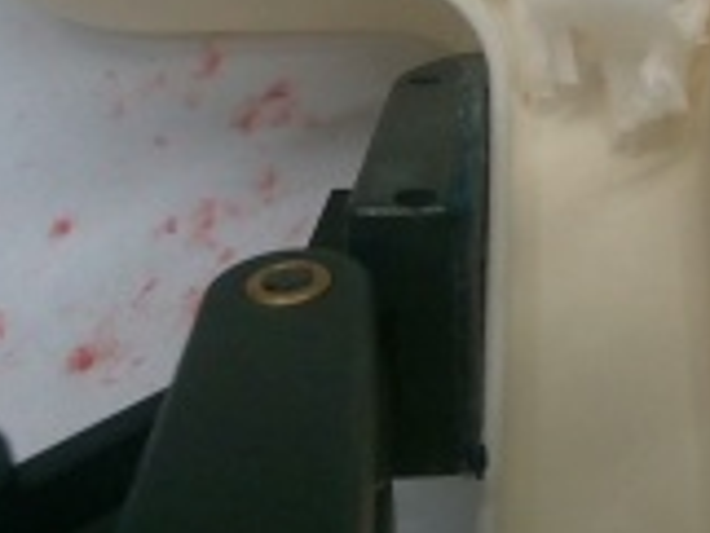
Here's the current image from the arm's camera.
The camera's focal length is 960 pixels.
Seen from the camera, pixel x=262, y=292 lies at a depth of 8 centimetres.
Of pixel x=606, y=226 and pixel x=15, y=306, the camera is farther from pixel x=15, y=306.
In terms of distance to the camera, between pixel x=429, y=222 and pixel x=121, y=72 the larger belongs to pixel x=121, y=72.
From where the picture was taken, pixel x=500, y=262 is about 9 centimetres away.
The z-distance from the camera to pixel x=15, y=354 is 13 centimetres.
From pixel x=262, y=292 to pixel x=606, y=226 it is 4 centimetres.
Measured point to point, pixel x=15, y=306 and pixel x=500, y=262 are 7 centimetres apart.
